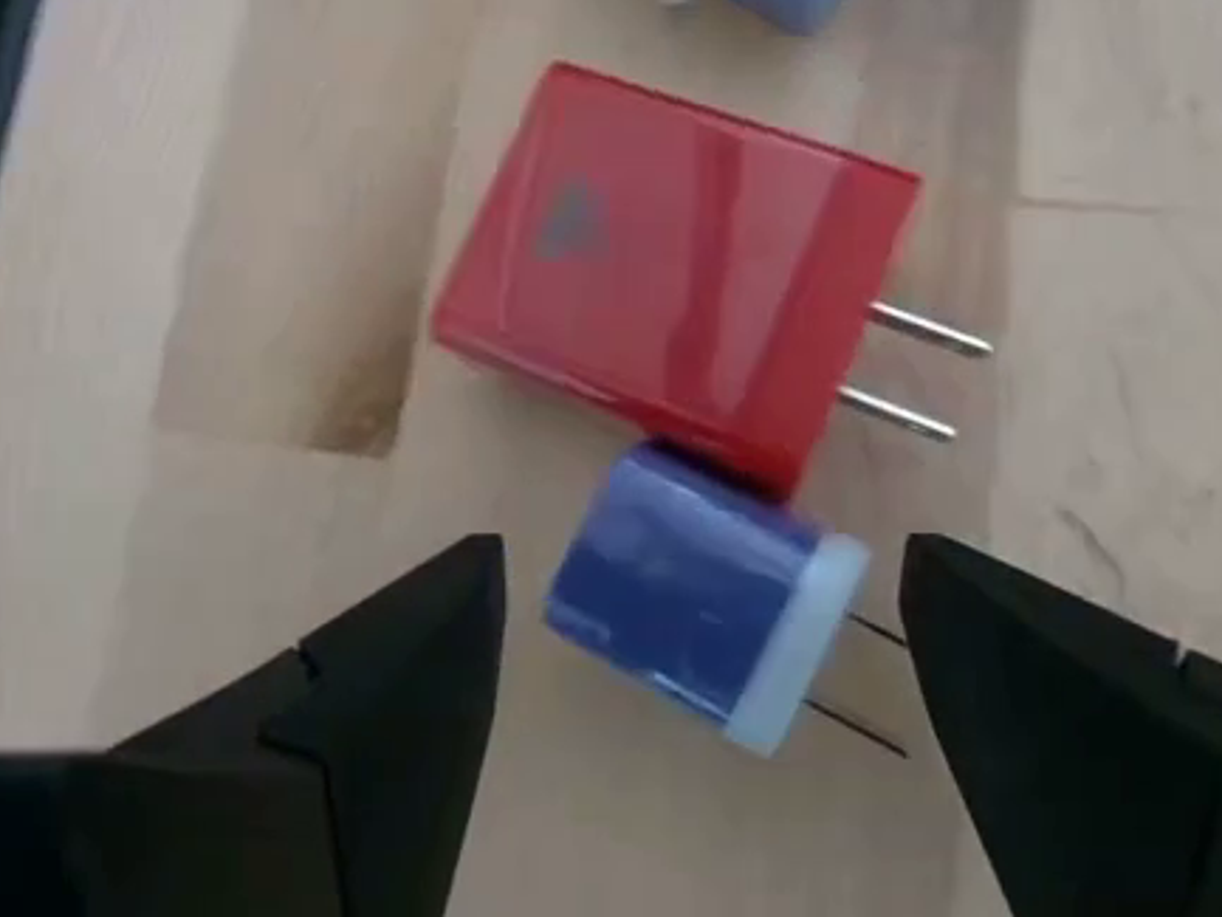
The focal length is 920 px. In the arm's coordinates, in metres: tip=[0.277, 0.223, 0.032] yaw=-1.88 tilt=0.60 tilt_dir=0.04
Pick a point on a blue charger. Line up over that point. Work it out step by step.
Blue charger: at (690, 593)
Going straight down, the gripper lands at: (707, 570)
Gap right in the image: about -0.002 m
Gap up in the image: about -0.003 m
Image right, in the arm's axes = (cos(yaw), sin(yaw)) = (cos(-1.88), sin(-1.88)) = (-0.304, -0.953)
Image up, in the arm's axes = (-sin(yaw), cos(yaw)) = (0.953, -0.304)
Move = gap right * image right + gap up * image up = -0.002 * (-0.304, -0.953) + (-0.003) * (0.953, -0.304) = (-0.002, 0.003) m
Goal = tip + move = (0.277, 0.223) + (-0.002, 0.003) = (0.275, 0.226) m
Length of the move = sqrt((-0.002)^2 + 0.003^2) = 0.004 m
Lined up to begin with (within 0.02 m)? 0.004 < 0.02, so yes
